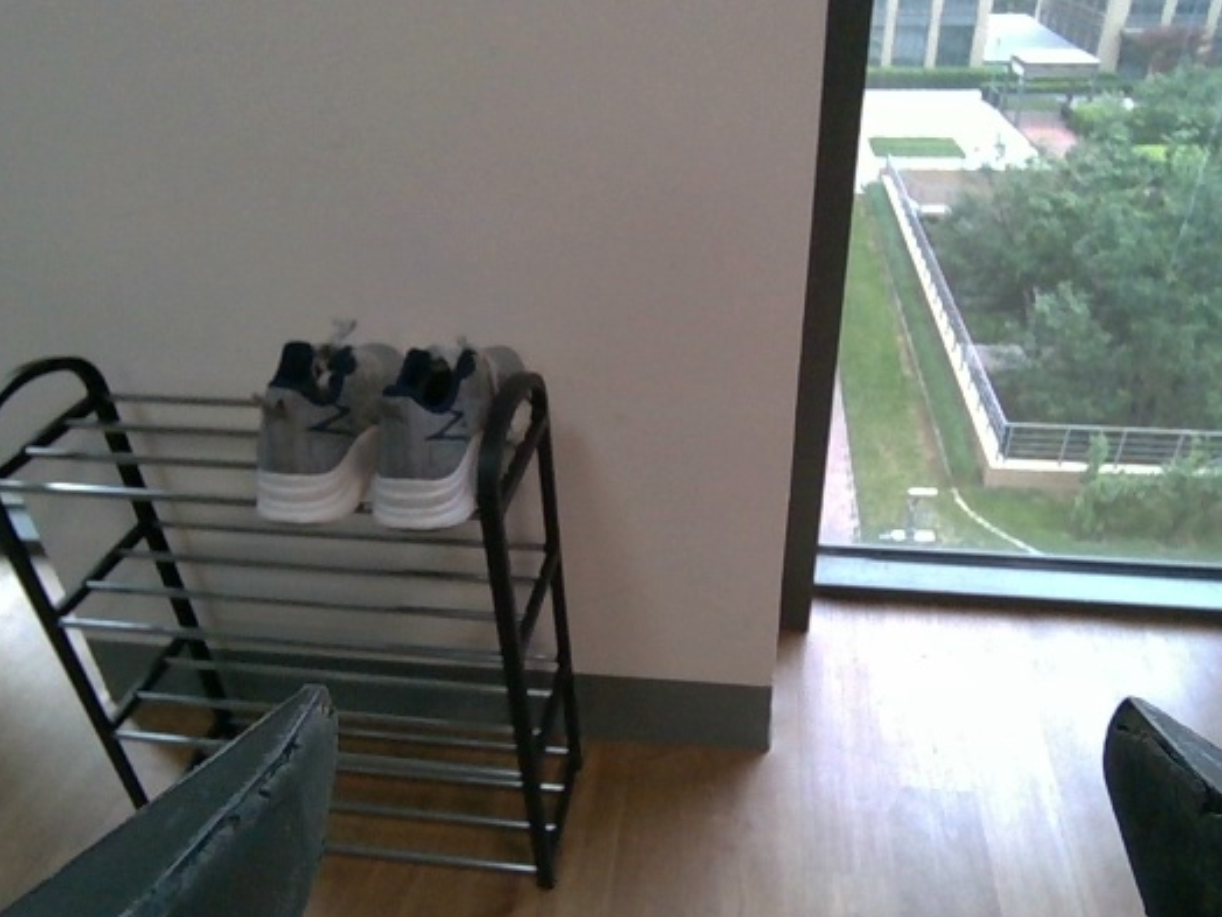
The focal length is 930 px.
Would shoving the sneaker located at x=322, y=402 leftward bring it closer to the middle of the picture?
Answer: no
A crop window starts centred on the image; to move it farther from the sneaker, should it slide left or right?
Answer: right
For the rack located at x=187, y=612 to come early in a sideways sweep across the picture, which side should the sweep start on, left or right?
Answer: left
Reading the photo right to left like a line of Arabic text, do you come to the rack located at x=187, y=612 after or before the photo's centre?
Answer: after
